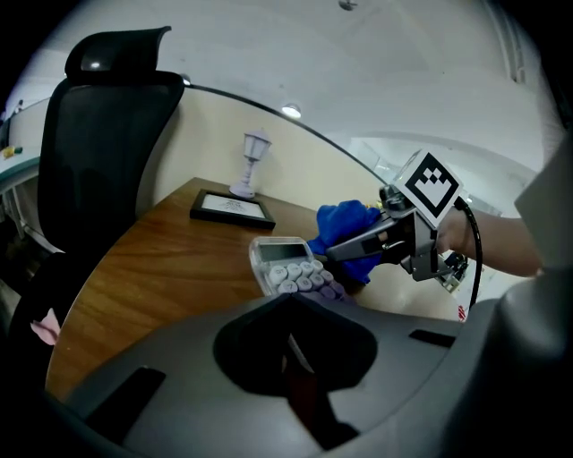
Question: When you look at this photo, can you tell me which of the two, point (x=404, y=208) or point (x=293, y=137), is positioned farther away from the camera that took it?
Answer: point (x=293, y=137)

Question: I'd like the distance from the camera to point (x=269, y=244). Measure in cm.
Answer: roughly 17.0 cm

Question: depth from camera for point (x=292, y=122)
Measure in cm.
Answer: roughly 36.6 cm

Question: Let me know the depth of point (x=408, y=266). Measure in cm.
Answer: roughly 14.4 cm

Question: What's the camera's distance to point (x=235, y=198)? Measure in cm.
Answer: roughly 30.3 cm

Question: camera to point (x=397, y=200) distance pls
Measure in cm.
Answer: roughly 13.8 cm

